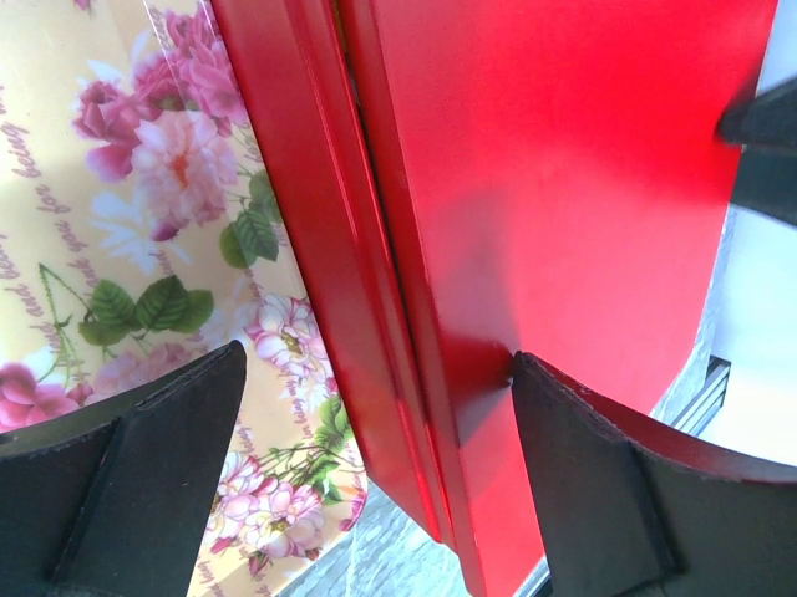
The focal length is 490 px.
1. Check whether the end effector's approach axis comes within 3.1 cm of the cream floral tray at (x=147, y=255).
No.
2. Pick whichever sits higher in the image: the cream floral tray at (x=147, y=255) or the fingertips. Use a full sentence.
In the image, the cream floral tray at (x=147, y=255) appears higher than the fingertips.
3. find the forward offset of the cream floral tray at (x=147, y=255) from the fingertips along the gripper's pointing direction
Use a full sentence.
The gripper's remaining advance to be level with the cream floral tray at (x=147, y=255) is 1.7 cm.
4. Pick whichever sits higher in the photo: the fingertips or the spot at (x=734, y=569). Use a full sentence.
The fingertips are higher in the photo.
